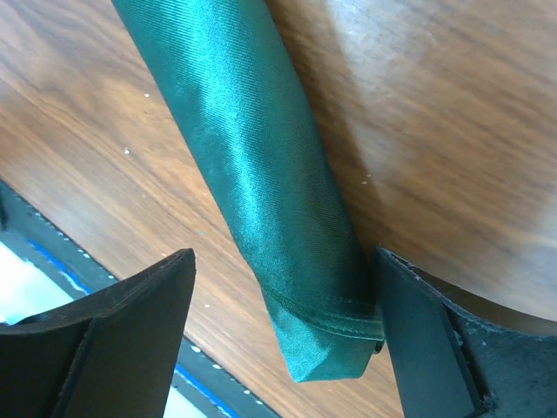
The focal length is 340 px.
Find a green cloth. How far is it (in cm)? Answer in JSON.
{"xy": [215, 56], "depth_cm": 10.3}
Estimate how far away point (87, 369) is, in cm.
7.0
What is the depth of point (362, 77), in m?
0.116
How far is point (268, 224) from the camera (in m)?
0.115
